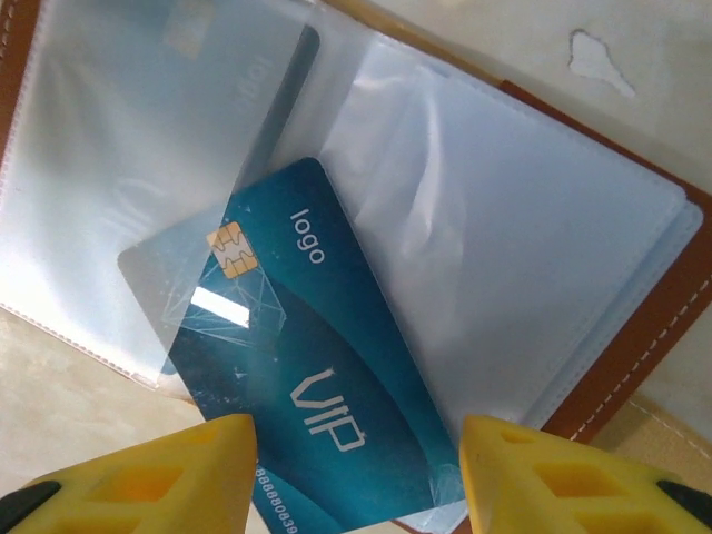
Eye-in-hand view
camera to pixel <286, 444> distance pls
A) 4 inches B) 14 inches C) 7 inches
A
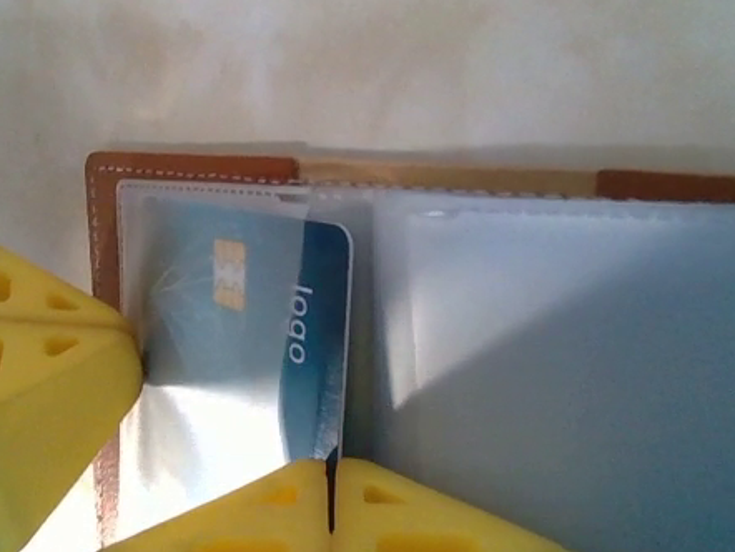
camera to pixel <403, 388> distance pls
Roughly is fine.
4 inches
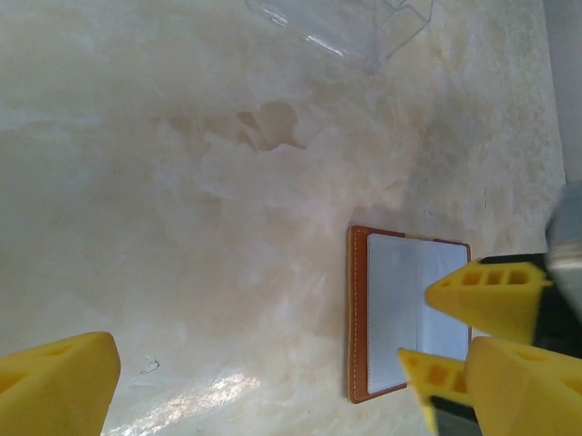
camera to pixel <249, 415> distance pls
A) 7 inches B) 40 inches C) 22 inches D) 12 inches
A
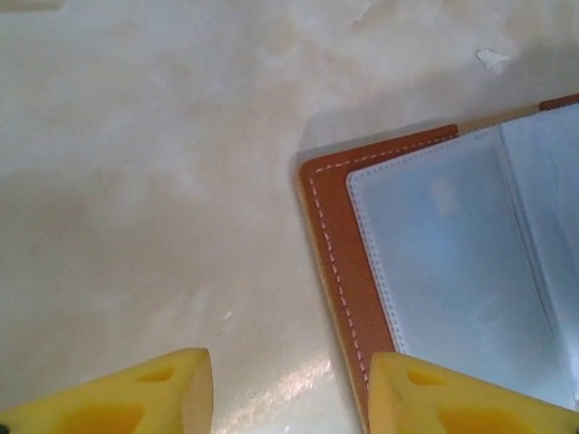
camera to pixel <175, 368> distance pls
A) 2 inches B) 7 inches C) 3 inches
C
